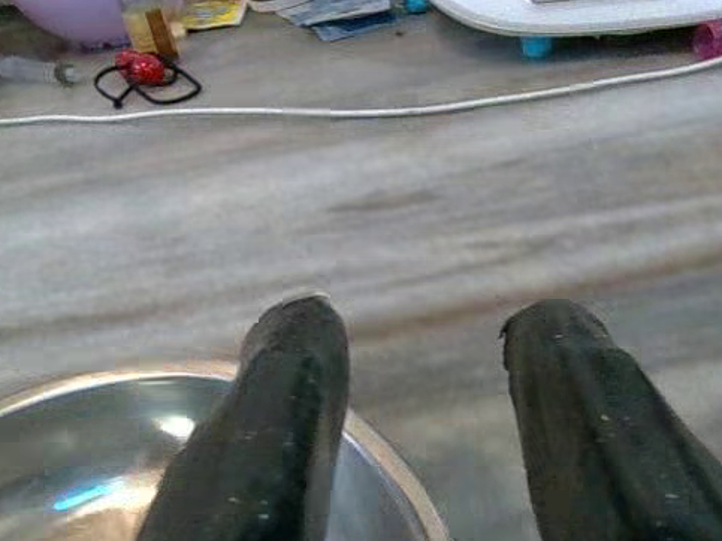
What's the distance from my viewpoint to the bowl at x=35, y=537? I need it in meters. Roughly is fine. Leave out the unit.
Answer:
0.14
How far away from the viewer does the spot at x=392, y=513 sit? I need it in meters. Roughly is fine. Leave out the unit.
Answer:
0.12
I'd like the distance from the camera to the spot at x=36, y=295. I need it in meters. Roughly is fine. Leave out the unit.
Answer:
0.21
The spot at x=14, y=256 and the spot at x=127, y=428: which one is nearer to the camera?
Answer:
spot at x=127, y=428
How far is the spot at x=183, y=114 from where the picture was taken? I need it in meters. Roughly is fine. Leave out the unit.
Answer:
0.33
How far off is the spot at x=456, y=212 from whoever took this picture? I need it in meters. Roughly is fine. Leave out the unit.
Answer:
0.22
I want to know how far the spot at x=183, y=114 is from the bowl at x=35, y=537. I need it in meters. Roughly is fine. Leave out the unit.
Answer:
0.24
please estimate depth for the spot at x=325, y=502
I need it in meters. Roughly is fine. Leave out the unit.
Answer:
0.07
